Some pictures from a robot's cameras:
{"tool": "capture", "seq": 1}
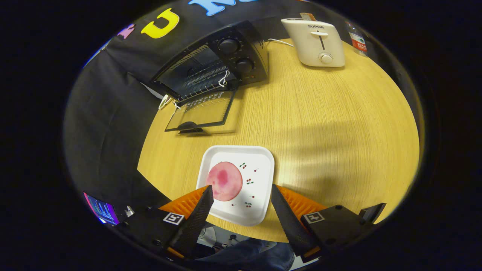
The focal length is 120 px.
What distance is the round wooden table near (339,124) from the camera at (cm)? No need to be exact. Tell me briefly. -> About 17 cm from the camera.
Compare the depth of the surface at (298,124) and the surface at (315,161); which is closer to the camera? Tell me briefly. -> the surface at (315,161)
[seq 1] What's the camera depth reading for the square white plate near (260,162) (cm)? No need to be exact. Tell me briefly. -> Roughly 21 cm from the viewpoint.
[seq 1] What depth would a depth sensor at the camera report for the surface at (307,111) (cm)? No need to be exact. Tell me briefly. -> Looks like 21 cm.
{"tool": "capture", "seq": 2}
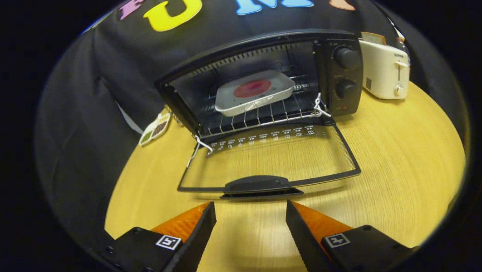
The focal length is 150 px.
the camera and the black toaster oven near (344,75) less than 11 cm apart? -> nope
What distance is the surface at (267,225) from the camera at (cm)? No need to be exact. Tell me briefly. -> It's 15 cm away.
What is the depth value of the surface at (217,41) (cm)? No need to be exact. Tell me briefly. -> It's 51 cm away.
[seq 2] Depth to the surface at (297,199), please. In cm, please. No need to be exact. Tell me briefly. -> 16 cm or so.
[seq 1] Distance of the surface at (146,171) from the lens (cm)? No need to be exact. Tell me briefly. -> I'd say 42 cm.
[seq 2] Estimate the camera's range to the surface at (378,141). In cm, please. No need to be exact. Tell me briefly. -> Around 16 cm.
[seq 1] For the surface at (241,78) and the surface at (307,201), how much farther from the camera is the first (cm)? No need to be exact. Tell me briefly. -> The gap is 18 cm.
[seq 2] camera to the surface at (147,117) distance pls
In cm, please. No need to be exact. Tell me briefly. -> Its depth is about 82 cm.
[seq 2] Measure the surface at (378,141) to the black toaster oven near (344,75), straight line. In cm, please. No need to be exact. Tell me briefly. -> About 14 cm, straight-line.
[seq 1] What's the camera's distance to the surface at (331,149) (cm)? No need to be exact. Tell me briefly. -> The depth is 16 cm.
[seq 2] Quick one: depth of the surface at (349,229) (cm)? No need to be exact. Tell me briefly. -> The depth is 6 cm.
